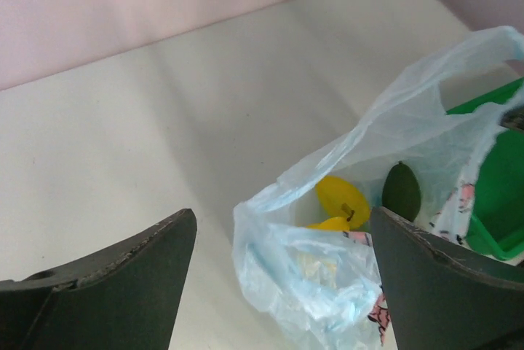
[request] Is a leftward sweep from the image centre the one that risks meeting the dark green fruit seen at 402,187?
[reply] no
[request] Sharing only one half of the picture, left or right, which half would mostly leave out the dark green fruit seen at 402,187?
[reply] left
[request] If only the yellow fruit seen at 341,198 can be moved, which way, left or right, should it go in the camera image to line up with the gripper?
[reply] left
